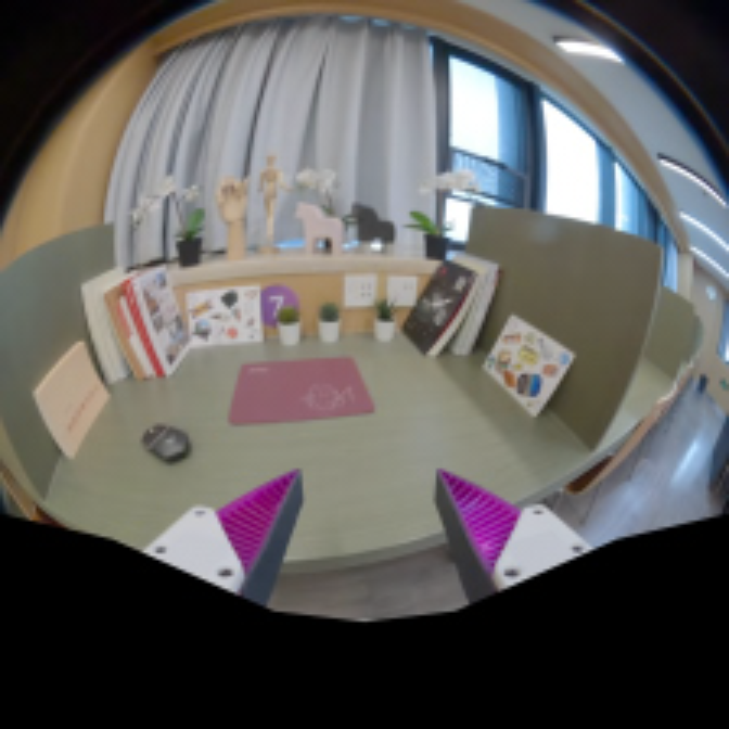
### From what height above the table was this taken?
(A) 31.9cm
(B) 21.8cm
(A) 31.9cm

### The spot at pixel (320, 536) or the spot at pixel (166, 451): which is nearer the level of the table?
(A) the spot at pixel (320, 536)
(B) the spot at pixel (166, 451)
(A) the spot at pixel (320, 536)

